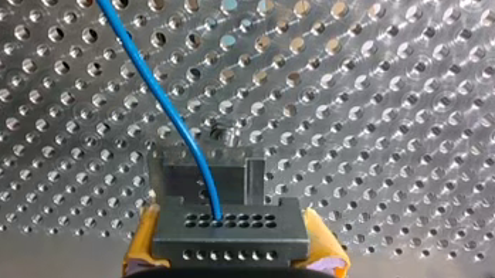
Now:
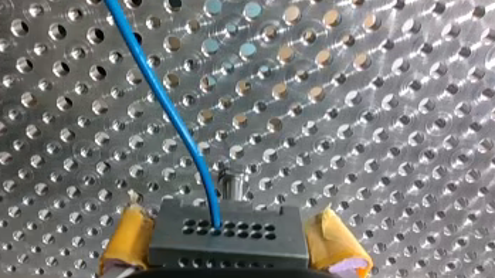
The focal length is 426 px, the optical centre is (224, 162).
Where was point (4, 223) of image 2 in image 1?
[18, 186]
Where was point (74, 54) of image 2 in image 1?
[67, 20]
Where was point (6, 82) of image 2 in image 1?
[8, 51]
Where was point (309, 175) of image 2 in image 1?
[297, 125]
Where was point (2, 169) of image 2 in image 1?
[11, 135]
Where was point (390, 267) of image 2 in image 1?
[381, 213]
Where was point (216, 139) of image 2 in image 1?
[205, 95]
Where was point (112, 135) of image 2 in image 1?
[108, 96]
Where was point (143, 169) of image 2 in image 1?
[141, 129]
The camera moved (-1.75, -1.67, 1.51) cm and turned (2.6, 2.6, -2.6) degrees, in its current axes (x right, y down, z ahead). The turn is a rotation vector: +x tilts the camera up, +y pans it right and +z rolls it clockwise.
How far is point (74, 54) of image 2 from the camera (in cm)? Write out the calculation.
Same point in image 1: (67, 20)
Lens distortion: small
Corrected for the turn = (67, 20) rotated by (-2.6, -2.6, 2.6) degrees = (53, 32)
Shift in y = 32 − 54 = -22 px
Pixels from centre = 32 − 162 = -130 px
Depth = (focal length × move down − pixels from centre × move ahead) / shift = (426 × (-1.67) − (-130) × 1.51) / (-22) = (-711.42 − (-196.3)) / (-22) = -515.12 / (-22) = 23.4 cm
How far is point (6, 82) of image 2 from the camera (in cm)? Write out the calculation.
Same point in image 1: (8, 51)
Lens distortion: small
Corrected for the turn = (8, 51) rotated by (-2.6, -2.6, 2.6) degrees = (-9, 59)
Shift in y = 59 − 82 = -23 px
Pixels from centre = 59 − 162 = -103 px
Depth = (focal length × move down − pixels from centre × move ahead) / shift = (426 × (-1.67) − (-103) × 1.51) / (-23) = (-711.42 − (-155.53)) / (-23) = -555.89 / (-23) = 24.2 cm
